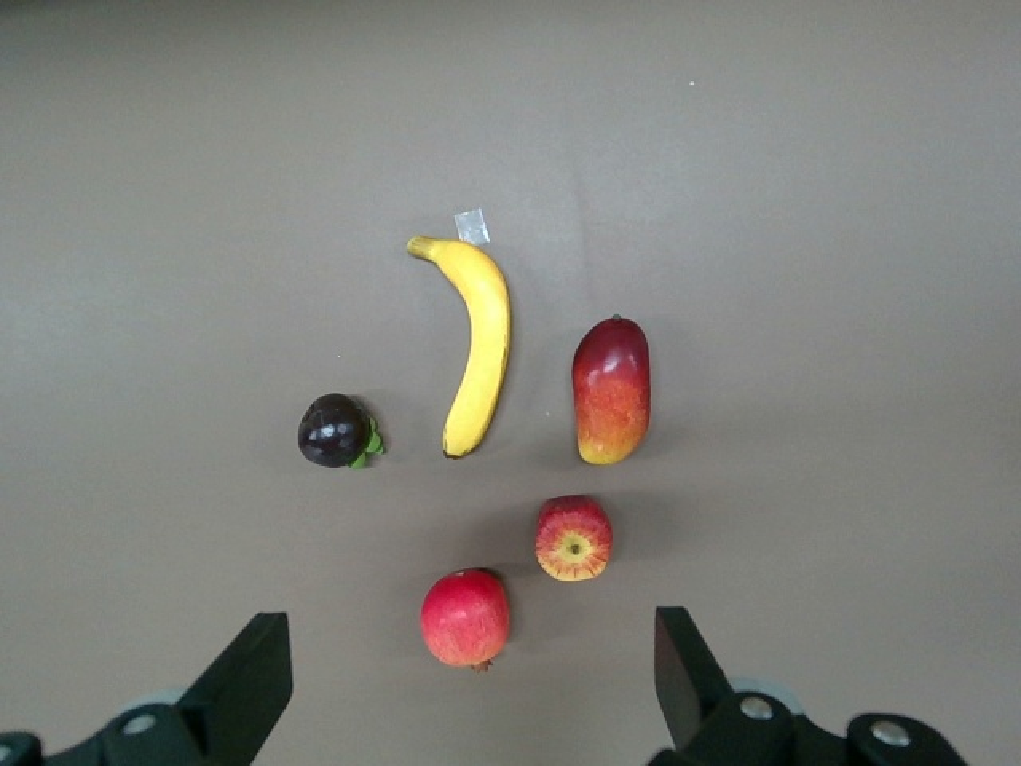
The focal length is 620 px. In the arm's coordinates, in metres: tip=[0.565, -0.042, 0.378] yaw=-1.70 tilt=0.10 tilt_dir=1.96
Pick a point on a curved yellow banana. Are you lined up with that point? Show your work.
Curved yellow banana: pixel (469, 270)
Where the gripper would land: (540, 401)
Offset right in the picture ≈ -0.056 m
Offset up in the picture ≈ 0.113 m
Picture right, in the arm's axes = (cos(yaw), sin(yaw)) = (cos(-1.70), sin(-1.70)) = (-0.129, -0.992)
Picture up, in the arm's axes = (-sin(yaw), cos(yaw)) = (0.992, -0.129)
Move = offset right × picture right + offset up × picture up = -0.056 × (-0.129, -0.992) + 0.113 × (0.992, -0.129) = (0.119, 0.041) m
New position = tip + move = (0.565, -0.042) + (0.119, 0.041) = (0.684, -0.001) m
Length of the move = √(0.119² + 0.041²) = 0.126 m
Lined up (within 0.02 m)? 0.126 ≥ 0.02, so no
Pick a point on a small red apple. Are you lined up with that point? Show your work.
Small red apple: pixel (576, 533)
Where the gripper would land: (540, 401)
Offset right in the picture ≈ 0.030 m
Offset up in the picture ≈ -0.098 m
Picture right, in the arm's axes = (cos(yaw), sin(yaw)) = (cos(-1.70), sin(-1.70)) = (-0.129, -0.992)
Picture up, in the arm's axes = (-sin(yaw), cos(yaw)) = (0.992, -0.129)
Move = offset right × picture right + offset up × picture up = 0.030 × (-0.129, -0.992) + (-0.098) × (0.992, -0.129) = (-0.101, -0.017) m
New position = tip + move = (0.565, -0.042) + (-0.101, -0.017) = (0.464, -0.059) m
Length of the move = √((-0.101)² + (-0.017)²) = 0.102 m
Lined up (within 0.02 m)? 0.102 ≥ 0.02, so no
